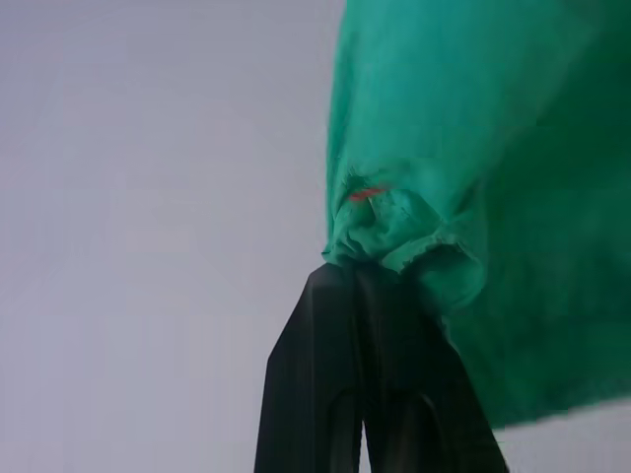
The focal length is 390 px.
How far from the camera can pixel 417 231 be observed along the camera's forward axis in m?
0.085

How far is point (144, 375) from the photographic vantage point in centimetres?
40.8

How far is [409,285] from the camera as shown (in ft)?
0.249

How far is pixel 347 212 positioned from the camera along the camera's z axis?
8.8cm

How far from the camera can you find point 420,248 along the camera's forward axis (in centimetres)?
8.1

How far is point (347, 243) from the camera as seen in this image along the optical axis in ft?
0.279

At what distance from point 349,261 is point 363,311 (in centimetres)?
1.3

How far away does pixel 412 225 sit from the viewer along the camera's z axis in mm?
86

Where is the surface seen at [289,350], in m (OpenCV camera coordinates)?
(-0.005, 0.020, 0.068)

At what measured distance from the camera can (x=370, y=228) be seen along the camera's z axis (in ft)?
0.281

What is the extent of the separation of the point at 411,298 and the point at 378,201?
25 millimetres

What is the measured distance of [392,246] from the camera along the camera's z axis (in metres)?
0.084

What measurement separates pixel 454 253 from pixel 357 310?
0.024m

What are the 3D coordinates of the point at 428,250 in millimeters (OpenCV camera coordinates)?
(23, 3, 81)

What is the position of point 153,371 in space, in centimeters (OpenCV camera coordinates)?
(-17.0, 14.1, 40.6)

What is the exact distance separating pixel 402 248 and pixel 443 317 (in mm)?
17
